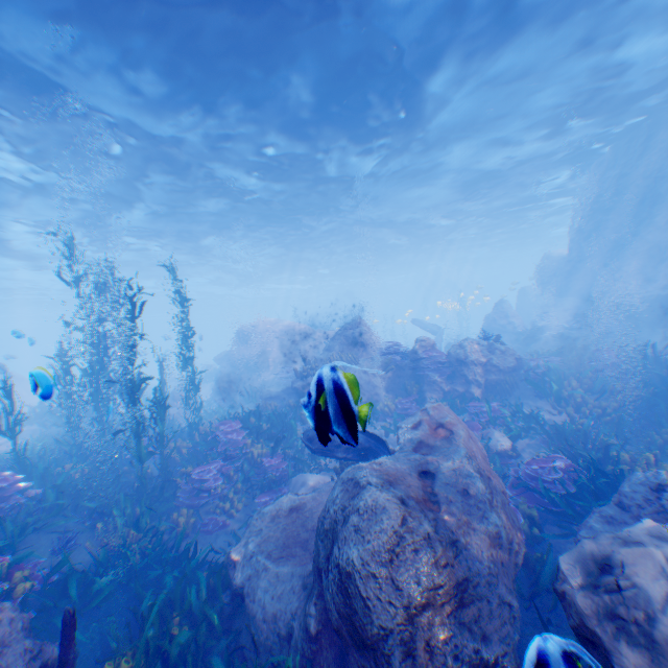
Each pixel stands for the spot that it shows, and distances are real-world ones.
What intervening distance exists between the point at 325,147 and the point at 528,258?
2054 inches

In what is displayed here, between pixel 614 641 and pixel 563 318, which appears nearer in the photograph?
pixel 614 641

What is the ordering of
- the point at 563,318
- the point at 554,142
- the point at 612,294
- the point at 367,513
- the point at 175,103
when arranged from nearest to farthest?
the point at 367,513, the point at 175,103, the point at 554,142, the point at 612,294, the point at 563,318

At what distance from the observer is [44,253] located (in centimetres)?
2655

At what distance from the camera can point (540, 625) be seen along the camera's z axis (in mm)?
4820

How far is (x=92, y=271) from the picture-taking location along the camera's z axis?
3406cm

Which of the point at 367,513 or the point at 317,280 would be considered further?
the point at 317,280

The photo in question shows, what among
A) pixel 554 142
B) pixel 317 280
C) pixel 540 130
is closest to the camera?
pixel 540 130

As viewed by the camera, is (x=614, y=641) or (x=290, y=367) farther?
(x=290, y=367)

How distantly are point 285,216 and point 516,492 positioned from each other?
21.8 m

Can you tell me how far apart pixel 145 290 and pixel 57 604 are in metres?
49.6

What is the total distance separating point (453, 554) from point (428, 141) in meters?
17.2

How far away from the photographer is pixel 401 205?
2431cm

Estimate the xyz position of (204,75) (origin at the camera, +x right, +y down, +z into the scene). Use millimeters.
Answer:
(-4161, -8272, 10695)

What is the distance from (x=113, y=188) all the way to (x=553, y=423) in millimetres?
21917

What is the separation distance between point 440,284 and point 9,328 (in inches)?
3810

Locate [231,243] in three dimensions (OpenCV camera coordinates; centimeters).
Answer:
(-905, -795, 2941)

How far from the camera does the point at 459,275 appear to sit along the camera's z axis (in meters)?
57.2

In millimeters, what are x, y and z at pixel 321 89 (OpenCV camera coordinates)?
(-426, -8685, 11852)

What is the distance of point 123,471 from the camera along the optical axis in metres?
10.6

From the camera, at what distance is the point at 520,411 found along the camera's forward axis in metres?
10.5

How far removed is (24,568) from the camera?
228 inches

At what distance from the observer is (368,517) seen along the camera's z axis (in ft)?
13.9
